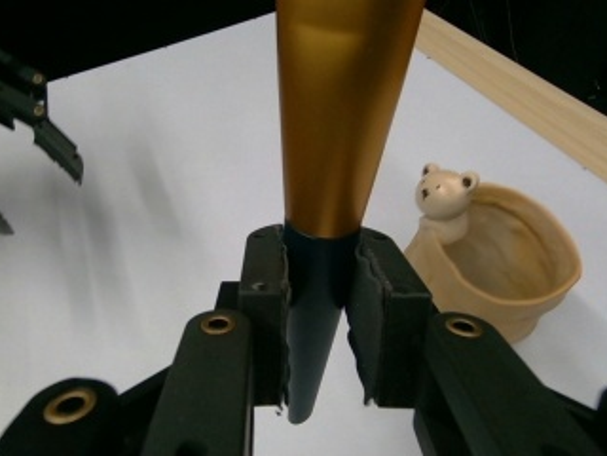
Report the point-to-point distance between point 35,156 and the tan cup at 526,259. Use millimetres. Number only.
435

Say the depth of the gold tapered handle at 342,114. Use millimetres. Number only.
66

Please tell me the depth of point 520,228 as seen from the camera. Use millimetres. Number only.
244

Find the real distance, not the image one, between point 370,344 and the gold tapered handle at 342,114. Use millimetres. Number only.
45

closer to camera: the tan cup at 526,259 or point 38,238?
tan cup at 526,259

